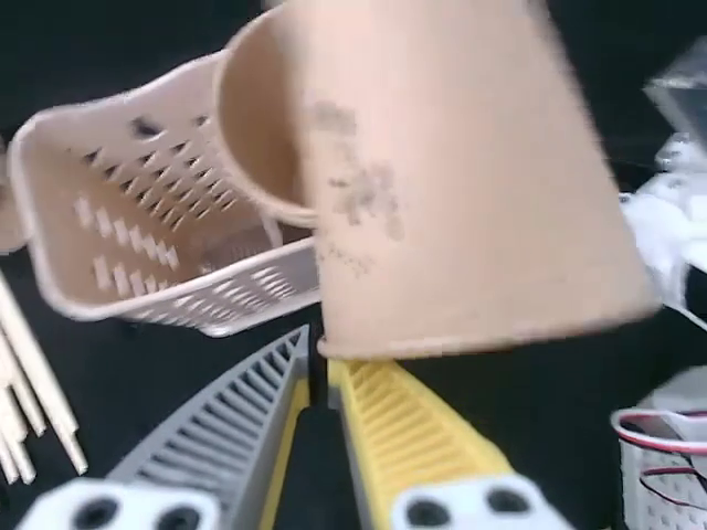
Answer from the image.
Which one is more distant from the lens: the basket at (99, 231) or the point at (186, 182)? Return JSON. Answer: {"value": "point at (186, 182)"}
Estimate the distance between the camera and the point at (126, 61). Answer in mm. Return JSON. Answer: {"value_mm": 368}
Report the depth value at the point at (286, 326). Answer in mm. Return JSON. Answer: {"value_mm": 320}
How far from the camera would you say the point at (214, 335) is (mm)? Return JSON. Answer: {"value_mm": 318}
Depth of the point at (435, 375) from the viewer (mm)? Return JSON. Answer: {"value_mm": 314}
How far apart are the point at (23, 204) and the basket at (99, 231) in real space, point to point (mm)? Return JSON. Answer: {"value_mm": 44}
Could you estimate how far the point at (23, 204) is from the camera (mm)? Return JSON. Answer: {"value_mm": 165}
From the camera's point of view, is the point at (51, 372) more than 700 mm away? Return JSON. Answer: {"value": false}
